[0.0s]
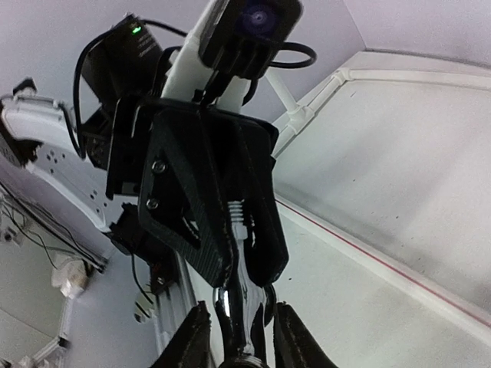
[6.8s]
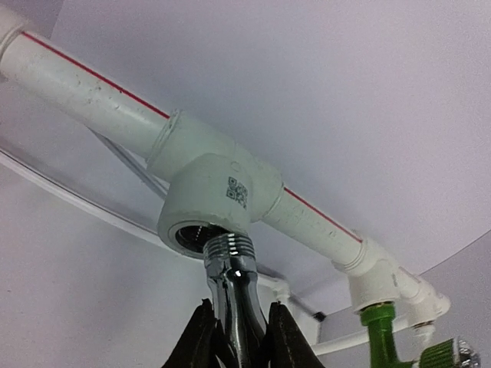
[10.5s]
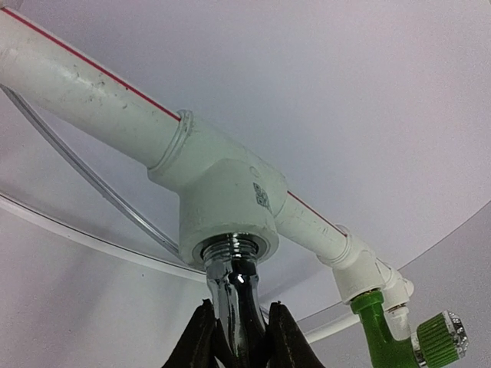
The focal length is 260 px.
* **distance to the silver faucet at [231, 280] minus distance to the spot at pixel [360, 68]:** -31 centimeters
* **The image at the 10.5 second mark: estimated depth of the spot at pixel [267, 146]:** 49 centimeters
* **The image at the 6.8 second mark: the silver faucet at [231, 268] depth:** 9 centimeters
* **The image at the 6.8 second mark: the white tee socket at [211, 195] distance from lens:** 10 centimeters
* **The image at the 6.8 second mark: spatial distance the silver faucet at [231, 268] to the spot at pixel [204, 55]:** 47 centimeters
